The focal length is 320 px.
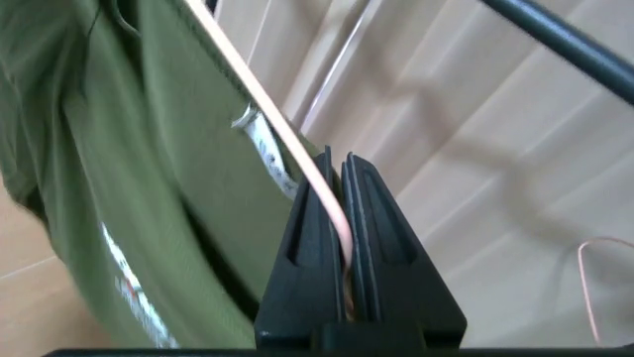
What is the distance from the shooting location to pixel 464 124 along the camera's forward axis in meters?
0.558

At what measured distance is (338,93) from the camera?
65.9 cm

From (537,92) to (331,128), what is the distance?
0.369m

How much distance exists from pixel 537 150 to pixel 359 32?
1.200 ft

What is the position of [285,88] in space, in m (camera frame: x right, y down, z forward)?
(-0.066, -0.207, 0.725)

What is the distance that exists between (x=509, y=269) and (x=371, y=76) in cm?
45.7

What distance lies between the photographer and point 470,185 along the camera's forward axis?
0.597m

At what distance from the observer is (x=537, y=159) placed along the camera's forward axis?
20.21 inches

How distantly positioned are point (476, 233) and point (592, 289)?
201mm

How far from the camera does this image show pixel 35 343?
80.1 centimetres

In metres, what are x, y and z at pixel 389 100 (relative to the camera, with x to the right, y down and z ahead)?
(0.148, -0.157, 0.633)

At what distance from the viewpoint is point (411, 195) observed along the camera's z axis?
68.0 cm

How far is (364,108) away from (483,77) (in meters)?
0.224

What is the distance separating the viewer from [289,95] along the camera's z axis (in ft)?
2.449

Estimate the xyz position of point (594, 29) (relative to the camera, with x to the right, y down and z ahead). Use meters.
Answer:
(0.363, -0.196, 0.410)

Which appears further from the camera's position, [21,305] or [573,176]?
[21,305]

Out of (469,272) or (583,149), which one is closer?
(583,149)

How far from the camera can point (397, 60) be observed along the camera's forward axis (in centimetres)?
57.7

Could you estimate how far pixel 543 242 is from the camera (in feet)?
1.837

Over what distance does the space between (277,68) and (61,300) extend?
0.863 meters
